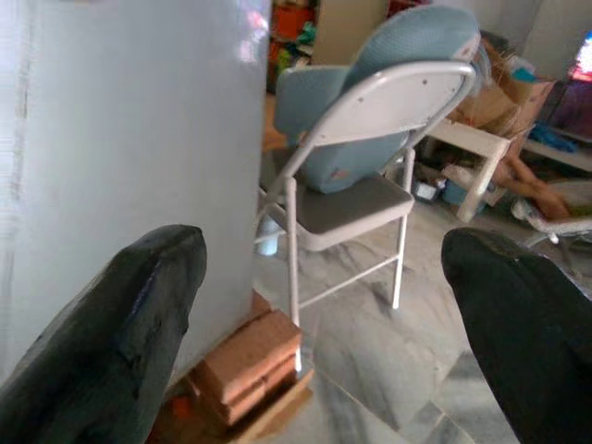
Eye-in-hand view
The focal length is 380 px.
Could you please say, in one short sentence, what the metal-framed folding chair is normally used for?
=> It is normally used for sitting on, and it can be folded away for storage.
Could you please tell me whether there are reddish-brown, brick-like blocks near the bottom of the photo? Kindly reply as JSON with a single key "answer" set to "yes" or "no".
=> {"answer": "yes"}
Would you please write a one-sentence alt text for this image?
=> A metal folding chair with light blue cushions on it stands on a grey tiled floor in a cluttered room, seen between two dark gripper fingers.
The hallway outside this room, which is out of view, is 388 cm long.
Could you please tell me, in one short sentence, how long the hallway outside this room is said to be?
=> The hallway outside this room is said to be 388 cm long.
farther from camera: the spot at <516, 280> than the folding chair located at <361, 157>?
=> no
